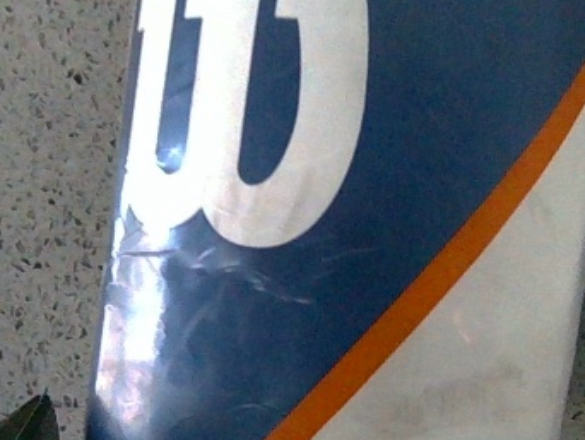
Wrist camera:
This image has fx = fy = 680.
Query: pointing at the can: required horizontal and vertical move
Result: 0.1 cm right / 3.5 cm up
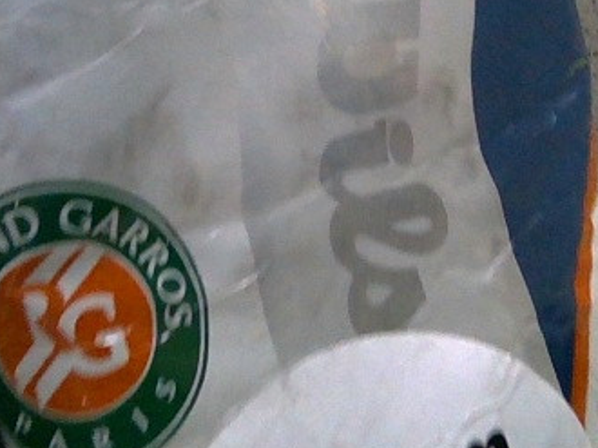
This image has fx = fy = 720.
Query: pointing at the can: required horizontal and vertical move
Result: 1.1 cm left / 3.6 cm up
